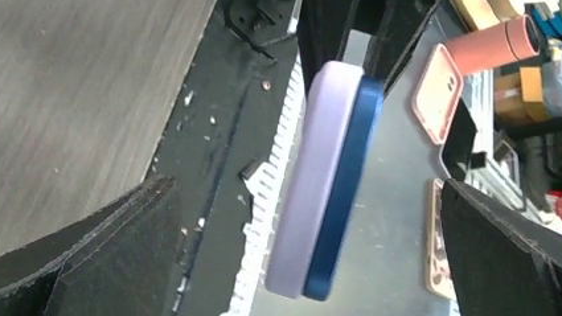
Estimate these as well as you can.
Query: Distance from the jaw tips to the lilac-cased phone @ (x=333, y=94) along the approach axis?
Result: 2.1 cm
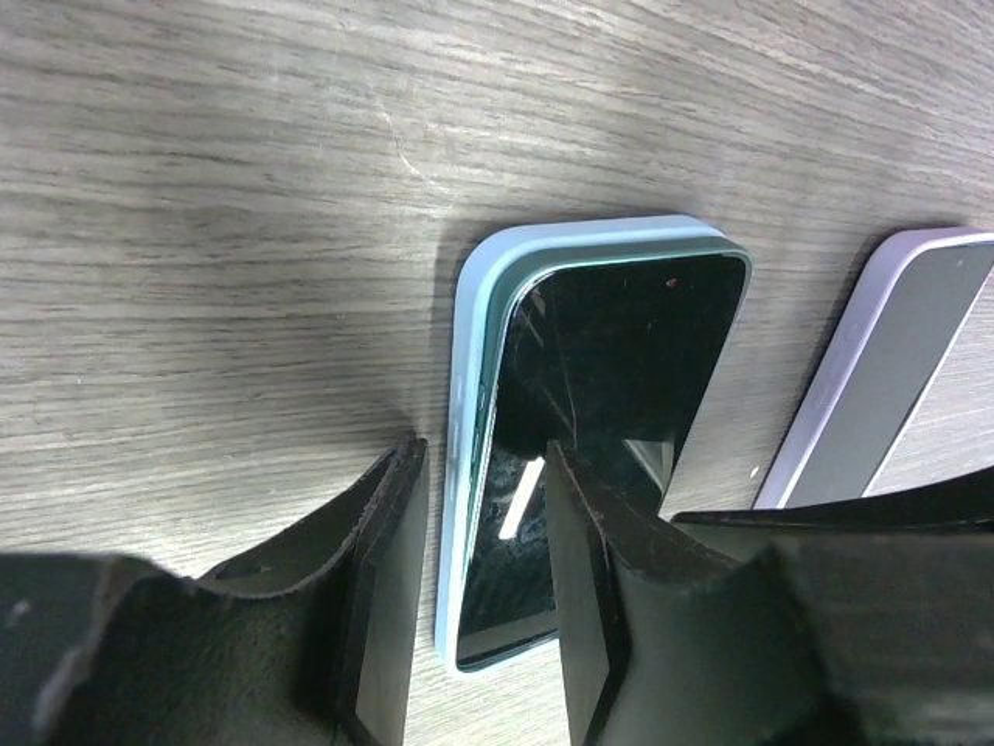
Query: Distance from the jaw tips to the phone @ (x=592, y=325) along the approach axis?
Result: 1.5 cm
